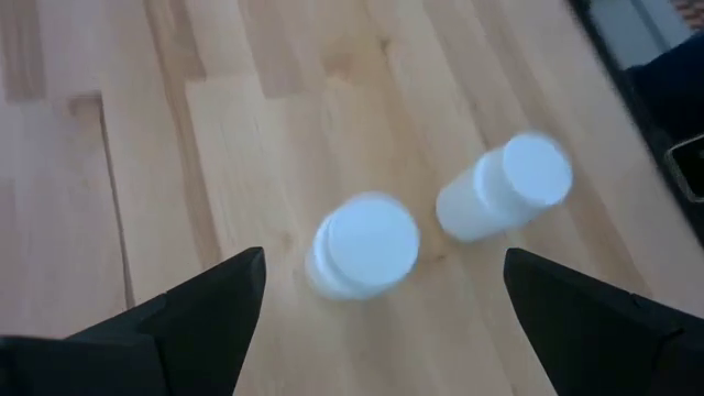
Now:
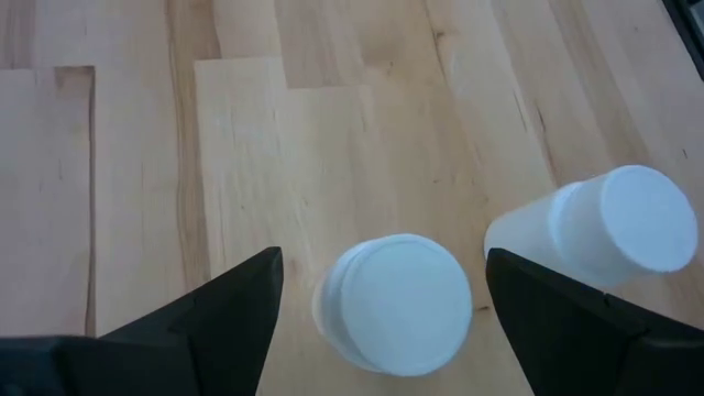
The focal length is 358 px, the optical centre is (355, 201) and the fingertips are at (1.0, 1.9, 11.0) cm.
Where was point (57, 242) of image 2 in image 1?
[93, 240]
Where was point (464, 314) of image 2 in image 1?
[413, 251]
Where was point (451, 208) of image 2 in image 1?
[407, 182]
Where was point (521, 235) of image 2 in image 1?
[460, 196]
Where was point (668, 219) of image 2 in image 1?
[549, 169]
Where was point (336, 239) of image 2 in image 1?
[317, 215]
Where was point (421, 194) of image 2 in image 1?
[382, 172]
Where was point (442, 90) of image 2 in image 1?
[392, 90]
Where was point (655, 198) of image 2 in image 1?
[539, 155]
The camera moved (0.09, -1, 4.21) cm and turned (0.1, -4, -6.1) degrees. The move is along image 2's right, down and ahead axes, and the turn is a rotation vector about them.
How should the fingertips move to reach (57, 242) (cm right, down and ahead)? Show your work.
Match in image 1: (93, 240)
Lens distortion: small
Without the rotation = (93, 240) rotated by (-0.1, 4, 6.1) degrees = (127, 213)
Parallax in x = 127 - 57 = 70 px
Pixels from centre = 127 - 355 = -228 px
Depth = (focal length × move right - pixels from centre × move ahead) / parallax = (358 × 0.09 - (-228) × 4.21) / 70 = (32.22 - (-959.88)) / 70 = 992.1 / 70 = 14.2 cm
Right of the camera ≈ -12.0 cm
Down from the camera ≈ 1.7 cm
From the fingertips = (right, down, depth) - fingertips = (-12.0, 1.7, 14.2) - (1.0, 1.9, 11.0) = (-13.0, -0.2, 3.2) cm
If I closed now, would that point be between the fingertips? no
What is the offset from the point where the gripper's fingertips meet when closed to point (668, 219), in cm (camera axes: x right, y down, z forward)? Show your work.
Match in image 1: (549, 169)
Lens distortion: small
Without the rotation = (549, 169) rotated by (-0.1, 4, 6.1) degrees = (585, 191)
Parallax in x = 585 - 668 = -83 px
Pixels from centre = 585 - 355 = 230 px
Depth = (focal length × move right - pixels from centre × move ahead) / parallax = (358 × 0.09 - 230 × 4.21) / (-83) = (32.22 - 968.3) / (-83) = -936.08 / (-83) = 11.3 cm
Right of the camera = (x - centre x) × depth / focal length = (668 - 355) × 11.3 / 358 = 9.9 cm
Down from the camera = (y - centre y) × depth / focal length = (219 - 201) × 11.3 / 358 = 0.6 cm
From the fingertips = (right, down, depth) - fingertips = (9.9, 0.6, 11.3) - (1.0, 1.9, 11.0) = (8.9, -1.3, 0.3) cm
If I closed now, would that point be between the fingertips? no
